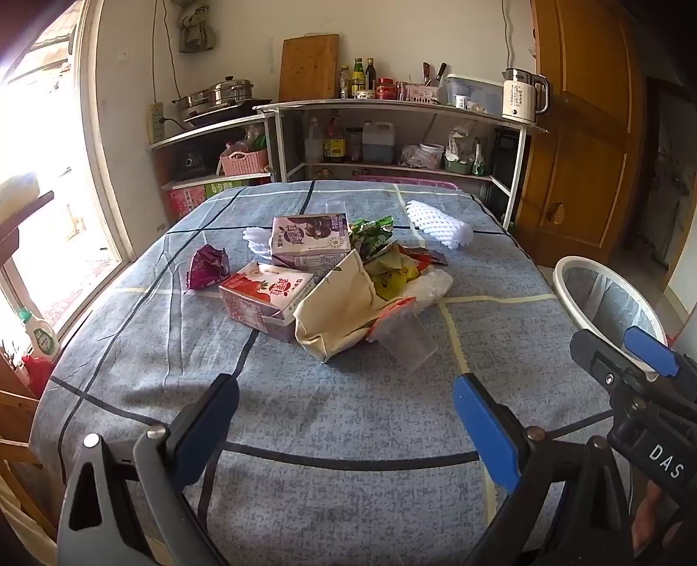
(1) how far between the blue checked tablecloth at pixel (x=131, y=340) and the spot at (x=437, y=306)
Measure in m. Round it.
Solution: 0.31 m.
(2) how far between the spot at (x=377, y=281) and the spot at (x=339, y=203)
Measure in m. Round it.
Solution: 0.25 m.
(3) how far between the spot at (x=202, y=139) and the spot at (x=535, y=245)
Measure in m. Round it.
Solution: 1.83 m.
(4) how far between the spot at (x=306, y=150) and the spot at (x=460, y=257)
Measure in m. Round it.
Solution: 1.19 m.
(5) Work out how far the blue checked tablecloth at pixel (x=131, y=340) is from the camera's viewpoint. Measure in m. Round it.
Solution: 0.20 m.
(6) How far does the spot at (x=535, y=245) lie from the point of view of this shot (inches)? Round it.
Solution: 45 in.
